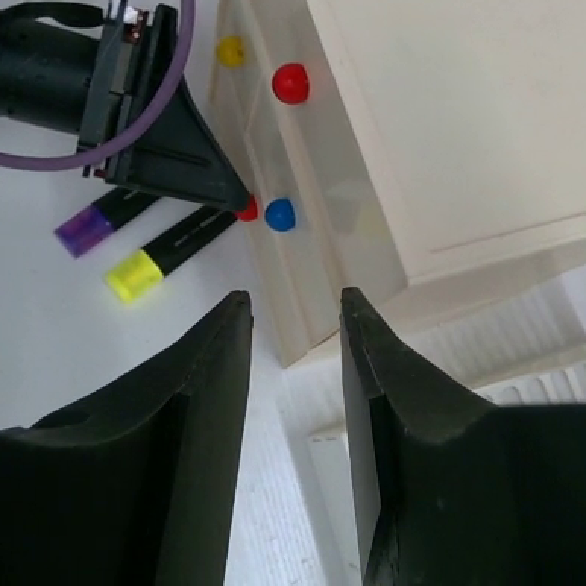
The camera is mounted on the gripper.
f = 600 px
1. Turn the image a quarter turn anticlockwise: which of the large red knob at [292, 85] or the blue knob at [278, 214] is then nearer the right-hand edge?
The blue knob
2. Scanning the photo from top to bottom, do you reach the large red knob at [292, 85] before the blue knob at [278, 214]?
Yes
